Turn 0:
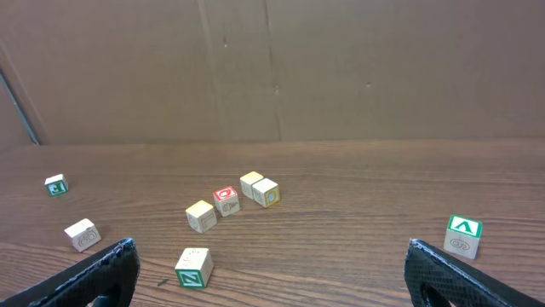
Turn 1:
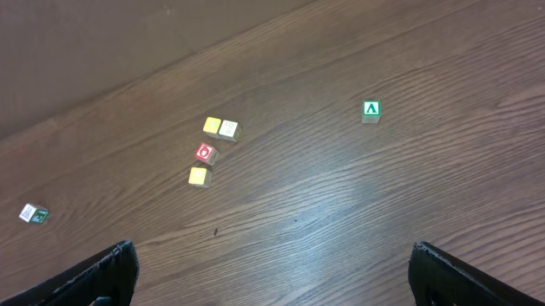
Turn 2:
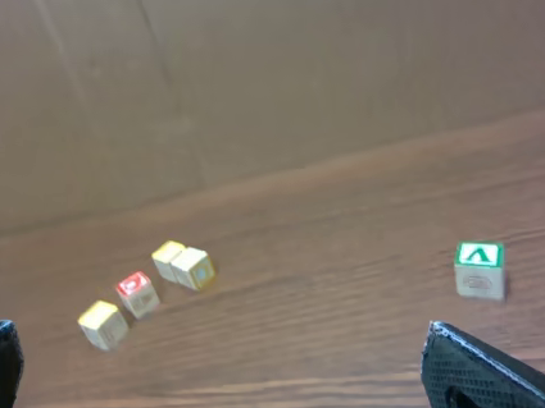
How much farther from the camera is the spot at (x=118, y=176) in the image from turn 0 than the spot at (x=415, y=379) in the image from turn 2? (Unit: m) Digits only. 0.309
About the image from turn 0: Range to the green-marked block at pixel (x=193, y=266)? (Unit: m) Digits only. 0.300
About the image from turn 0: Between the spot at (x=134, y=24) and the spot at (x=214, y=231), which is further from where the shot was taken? spot at (x=134, y=24)
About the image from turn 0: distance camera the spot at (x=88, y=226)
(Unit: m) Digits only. 0.391
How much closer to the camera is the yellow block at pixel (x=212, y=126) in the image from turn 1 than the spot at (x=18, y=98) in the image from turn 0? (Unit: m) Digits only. 0.311
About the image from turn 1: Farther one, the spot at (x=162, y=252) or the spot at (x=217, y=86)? spot at (x=217, y=86)
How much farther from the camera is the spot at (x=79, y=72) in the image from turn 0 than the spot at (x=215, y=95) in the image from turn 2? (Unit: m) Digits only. 0.150
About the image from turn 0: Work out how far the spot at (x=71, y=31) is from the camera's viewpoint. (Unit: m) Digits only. 0.688
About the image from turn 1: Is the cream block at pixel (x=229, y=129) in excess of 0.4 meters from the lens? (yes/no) yes
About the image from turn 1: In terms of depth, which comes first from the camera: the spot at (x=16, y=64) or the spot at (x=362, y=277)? spot at (x=362, y=277)
